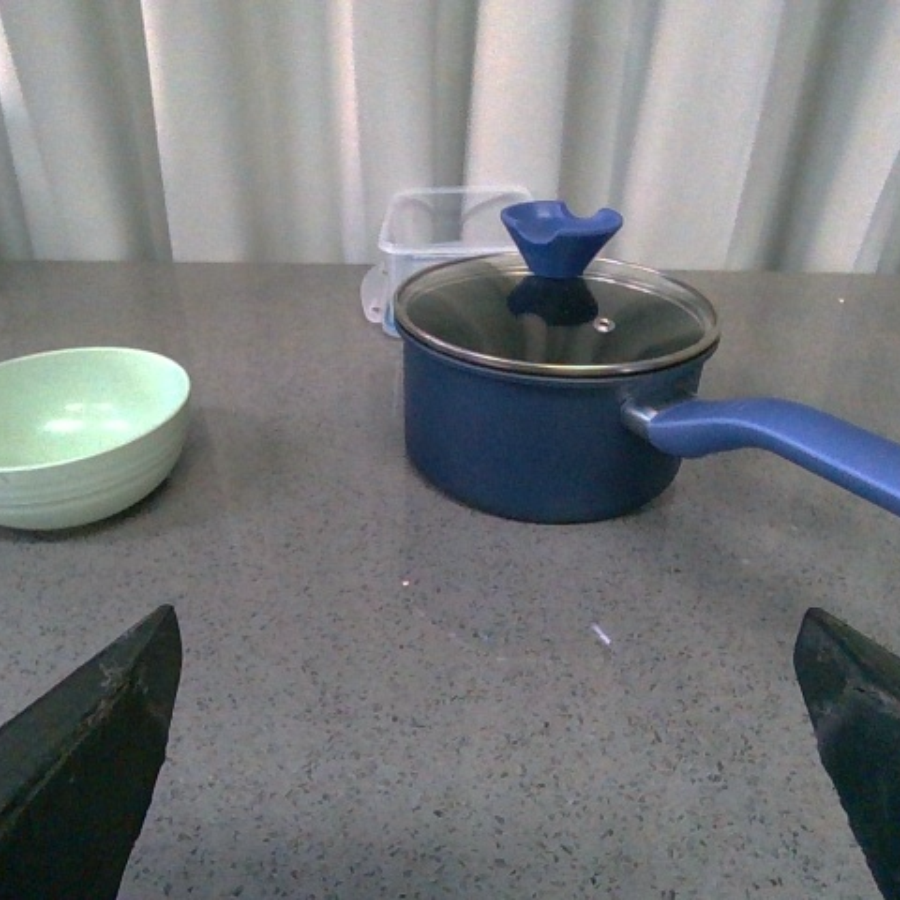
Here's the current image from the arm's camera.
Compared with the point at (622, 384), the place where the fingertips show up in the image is lower.
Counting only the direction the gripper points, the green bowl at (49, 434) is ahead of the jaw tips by 30.6 cm.
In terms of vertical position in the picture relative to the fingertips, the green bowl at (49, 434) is further up.
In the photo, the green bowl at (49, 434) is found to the left of the gripper.
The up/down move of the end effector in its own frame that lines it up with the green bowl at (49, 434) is 13.5 cm down.
